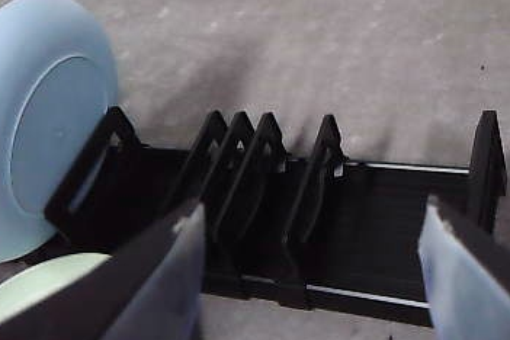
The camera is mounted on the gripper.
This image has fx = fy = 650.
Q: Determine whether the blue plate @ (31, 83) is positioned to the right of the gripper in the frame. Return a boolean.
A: false
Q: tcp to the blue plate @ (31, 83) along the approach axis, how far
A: About 28.9 centimeters, forward only.
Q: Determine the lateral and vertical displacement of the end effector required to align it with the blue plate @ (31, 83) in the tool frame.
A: You'd move 18.6 centimeters to the left and 8.0 centimeters down.
